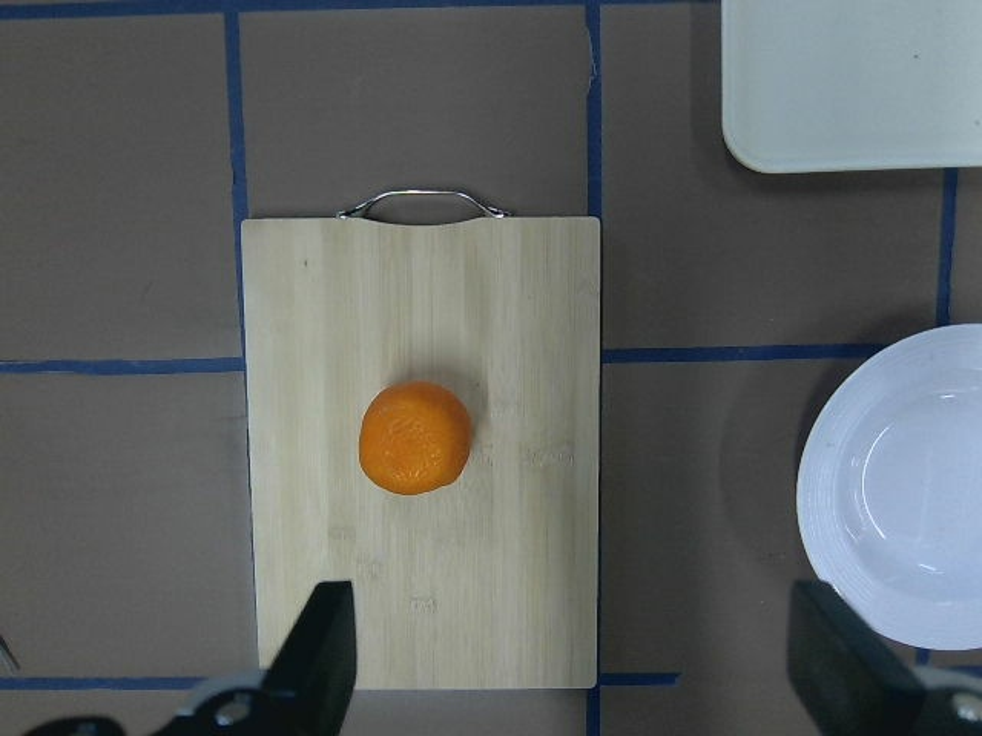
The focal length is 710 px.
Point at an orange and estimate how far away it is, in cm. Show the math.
Pixel: (415, 440)
Edges: (415, 381), (415, 494)
Size in the image = 494 − 381 = 113 px
Physical size ≈ 7.1 cm
Distance = focal length × physical size / size in the image = 710 × 7.1 / 113 = 44.6 cm
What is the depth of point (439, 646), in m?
0.508
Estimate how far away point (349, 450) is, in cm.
49.1
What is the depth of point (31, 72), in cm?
47.4
